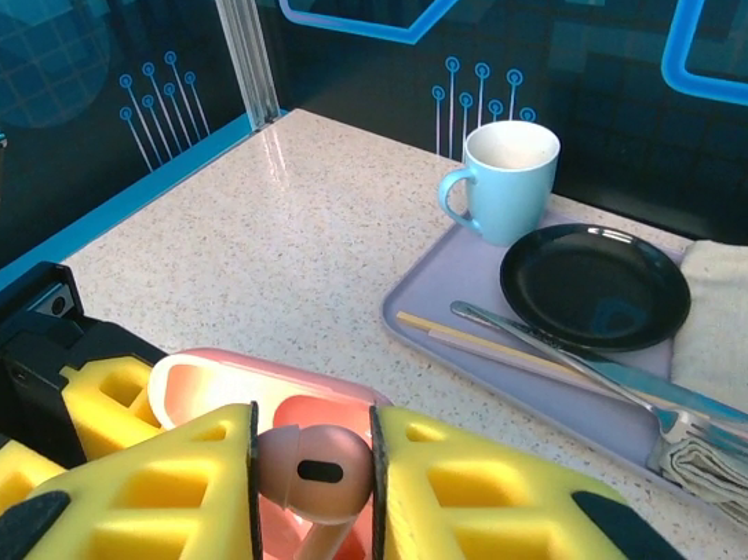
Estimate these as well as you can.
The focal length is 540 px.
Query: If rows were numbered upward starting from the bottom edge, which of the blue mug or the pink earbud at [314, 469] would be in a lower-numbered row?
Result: the pink earbud
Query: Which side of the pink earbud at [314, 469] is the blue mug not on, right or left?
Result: left
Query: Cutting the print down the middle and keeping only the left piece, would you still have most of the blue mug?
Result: no
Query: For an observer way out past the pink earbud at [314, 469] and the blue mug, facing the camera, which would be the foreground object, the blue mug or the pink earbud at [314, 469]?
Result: the blue mug
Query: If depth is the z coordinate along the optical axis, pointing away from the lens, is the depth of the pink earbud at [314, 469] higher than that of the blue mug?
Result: no
